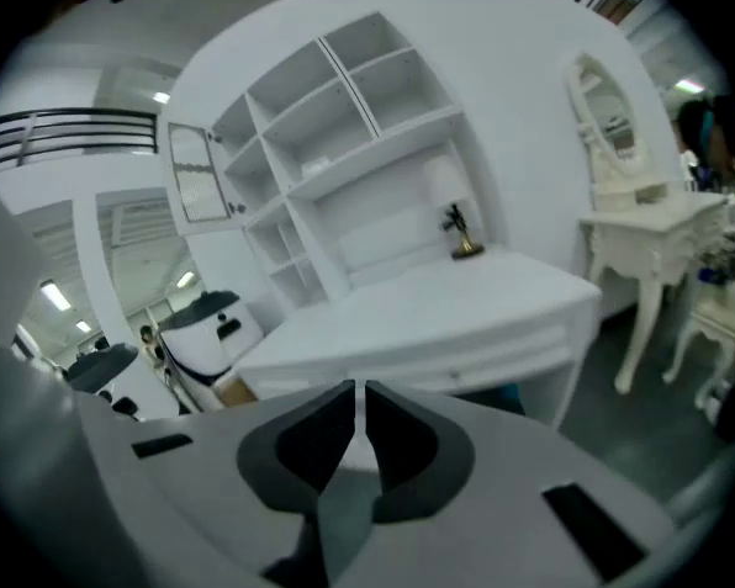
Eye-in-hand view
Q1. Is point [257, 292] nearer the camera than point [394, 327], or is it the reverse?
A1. point [394, 327]

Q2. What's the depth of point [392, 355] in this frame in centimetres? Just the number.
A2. 37.1

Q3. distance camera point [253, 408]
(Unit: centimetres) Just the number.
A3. 6.6

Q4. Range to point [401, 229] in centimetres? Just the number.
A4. 81.0

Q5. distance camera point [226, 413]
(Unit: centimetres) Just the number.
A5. 5.8

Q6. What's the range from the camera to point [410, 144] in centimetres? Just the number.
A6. 59.3

